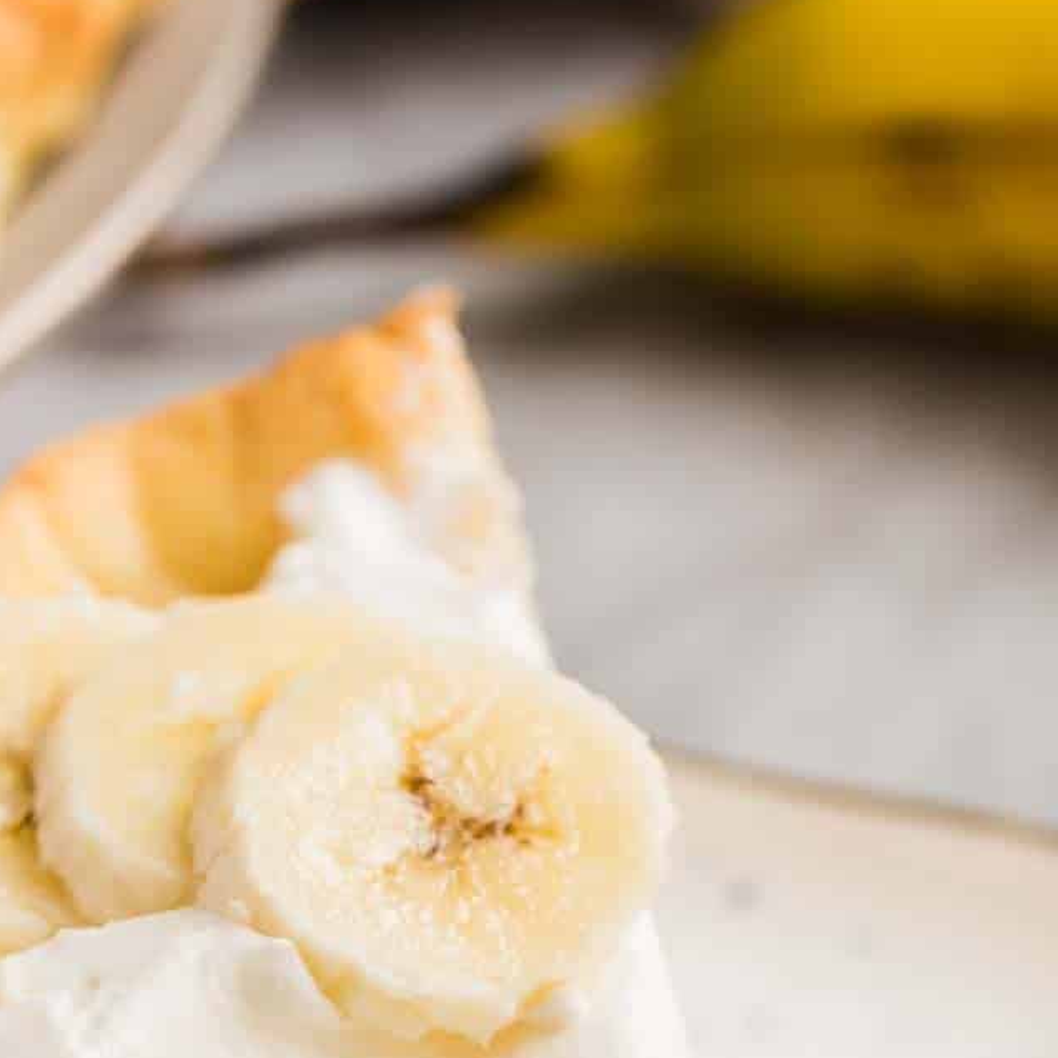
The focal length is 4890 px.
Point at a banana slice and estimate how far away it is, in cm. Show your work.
Position in the image: (433, 835)
Edges: (193, 810), (661, 852)
Span in the image = √((661 - 193)² + (852 - 810)²) = 470 px
Actual span ≈ 3.0 cm
Depth = focal length × actual span / span in the image = 4890 × 3.0 / 470 = 31.2 cm
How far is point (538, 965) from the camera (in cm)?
30.8
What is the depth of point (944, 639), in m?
0.46
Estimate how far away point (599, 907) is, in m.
0.31
